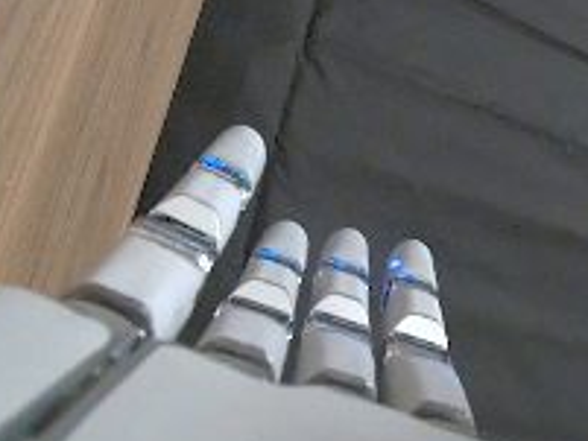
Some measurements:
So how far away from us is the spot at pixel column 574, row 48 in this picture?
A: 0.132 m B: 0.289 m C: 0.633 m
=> C
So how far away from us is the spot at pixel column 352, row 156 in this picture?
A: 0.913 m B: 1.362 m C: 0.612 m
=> C
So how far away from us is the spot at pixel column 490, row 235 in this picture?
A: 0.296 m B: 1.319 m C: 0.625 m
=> C
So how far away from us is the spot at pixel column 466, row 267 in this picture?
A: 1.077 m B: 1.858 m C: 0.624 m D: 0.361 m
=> C
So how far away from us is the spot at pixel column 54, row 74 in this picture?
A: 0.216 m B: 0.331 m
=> B
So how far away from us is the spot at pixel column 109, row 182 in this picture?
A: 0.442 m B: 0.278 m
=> A
